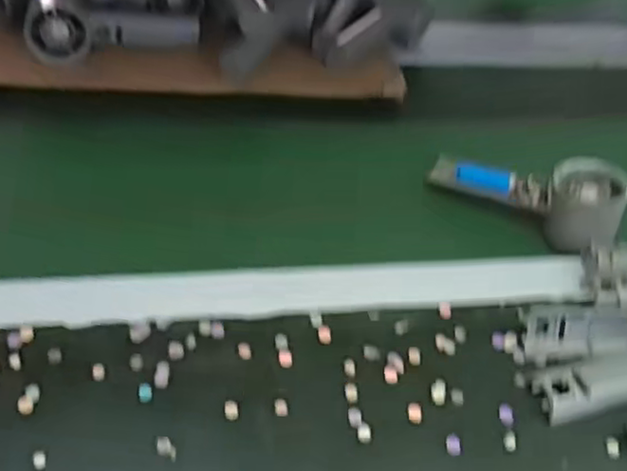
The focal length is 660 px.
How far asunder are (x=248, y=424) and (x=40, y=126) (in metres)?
0.47

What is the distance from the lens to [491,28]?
5.412 feet

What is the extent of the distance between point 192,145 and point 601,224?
0.48 metres

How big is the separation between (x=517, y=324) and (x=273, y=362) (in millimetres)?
176

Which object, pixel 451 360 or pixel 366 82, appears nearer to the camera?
pixel 451 360

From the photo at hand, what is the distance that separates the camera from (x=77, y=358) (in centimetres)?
41.2

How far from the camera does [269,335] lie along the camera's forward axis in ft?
1.44

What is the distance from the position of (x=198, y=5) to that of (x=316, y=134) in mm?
225

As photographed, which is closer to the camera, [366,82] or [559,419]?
[559,419]

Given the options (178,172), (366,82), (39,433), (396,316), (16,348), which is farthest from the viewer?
(178,172)

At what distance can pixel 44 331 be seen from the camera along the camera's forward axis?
42.3 centimetres

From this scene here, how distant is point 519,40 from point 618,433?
1.39 meters

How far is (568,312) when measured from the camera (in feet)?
1.50

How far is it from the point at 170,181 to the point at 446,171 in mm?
362

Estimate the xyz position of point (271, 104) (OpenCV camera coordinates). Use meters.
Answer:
(-0.053, -0.166, 0.842)

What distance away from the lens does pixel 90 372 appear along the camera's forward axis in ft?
1.33

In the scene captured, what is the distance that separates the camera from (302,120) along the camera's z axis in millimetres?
855

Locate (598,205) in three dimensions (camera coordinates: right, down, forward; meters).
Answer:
(0.226, -0.024, 0.525)

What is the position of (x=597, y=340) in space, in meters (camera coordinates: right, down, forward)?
(0.206, 0.076, 0.480)

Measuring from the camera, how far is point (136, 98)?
2.515 feet

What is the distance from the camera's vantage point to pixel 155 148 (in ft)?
2.58

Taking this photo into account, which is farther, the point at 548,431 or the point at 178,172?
the point at 178,172

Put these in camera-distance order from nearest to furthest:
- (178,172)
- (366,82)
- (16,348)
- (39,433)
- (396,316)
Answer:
(39,433), (16,348), (396,316), (366,82), (178,172)
